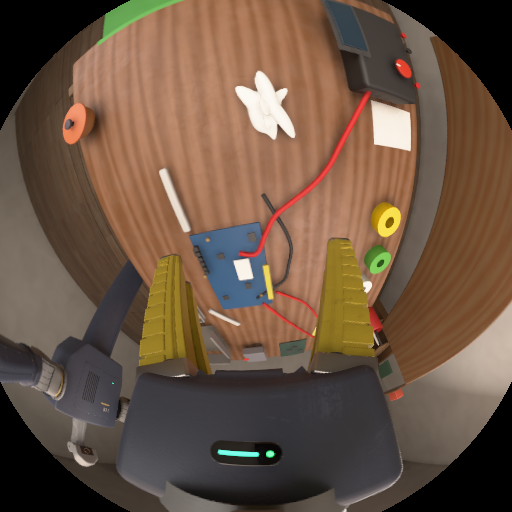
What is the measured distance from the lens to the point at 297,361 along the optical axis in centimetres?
252.3

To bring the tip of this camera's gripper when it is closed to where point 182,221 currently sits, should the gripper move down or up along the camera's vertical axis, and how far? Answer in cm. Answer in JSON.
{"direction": "up", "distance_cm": 10.7}

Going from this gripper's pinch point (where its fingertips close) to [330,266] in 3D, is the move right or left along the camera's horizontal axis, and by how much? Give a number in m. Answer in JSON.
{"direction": "right", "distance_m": 0.047}

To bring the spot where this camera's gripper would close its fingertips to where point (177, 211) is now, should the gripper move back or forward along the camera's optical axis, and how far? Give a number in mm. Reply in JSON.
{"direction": "forward", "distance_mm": 285}

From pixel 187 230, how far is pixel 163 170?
0.187 m

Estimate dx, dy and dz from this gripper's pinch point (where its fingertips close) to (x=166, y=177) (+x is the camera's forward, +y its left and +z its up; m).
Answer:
(0.225, 0.231, 0.212)

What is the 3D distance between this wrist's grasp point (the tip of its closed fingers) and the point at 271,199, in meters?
0.347

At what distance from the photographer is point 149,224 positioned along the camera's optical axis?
1.524 feet

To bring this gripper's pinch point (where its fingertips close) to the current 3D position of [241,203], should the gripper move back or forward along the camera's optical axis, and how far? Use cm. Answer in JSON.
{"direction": "forward", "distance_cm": 30.5}

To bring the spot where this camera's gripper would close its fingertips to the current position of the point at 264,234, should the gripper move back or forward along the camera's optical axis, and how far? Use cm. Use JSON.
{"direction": "forward", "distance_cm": 34.9}

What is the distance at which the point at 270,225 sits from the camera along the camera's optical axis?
0.479 m

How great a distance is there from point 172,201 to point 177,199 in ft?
0.050

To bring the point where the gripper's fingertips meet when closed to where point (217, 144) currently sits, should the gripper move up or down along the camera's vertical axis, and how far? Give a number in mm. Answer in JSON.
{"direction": "up", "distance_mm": 281}

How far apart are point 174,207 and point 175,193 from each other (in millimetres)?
40

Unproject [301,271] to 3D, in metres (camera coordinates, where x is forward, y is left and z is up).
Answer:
(0.617, -0.168, -0.057)

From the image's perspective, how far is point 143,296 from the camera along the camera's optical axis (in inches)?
69.70

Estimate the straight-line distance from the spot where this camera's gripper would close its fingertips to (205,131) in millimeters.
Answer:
379

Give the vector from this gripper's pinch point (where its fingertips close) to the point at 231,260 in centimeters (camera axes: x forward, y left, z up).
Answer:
(41.1, 7.9, -0.5)

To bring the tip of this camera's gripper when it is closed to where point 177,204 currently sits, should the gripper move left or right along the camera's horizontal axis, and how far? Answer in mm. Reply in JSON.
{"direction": "left", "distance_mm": 213}

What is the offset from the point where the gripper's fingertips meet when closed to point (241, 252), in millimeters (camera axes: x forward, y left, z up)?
(383, 44, 20)
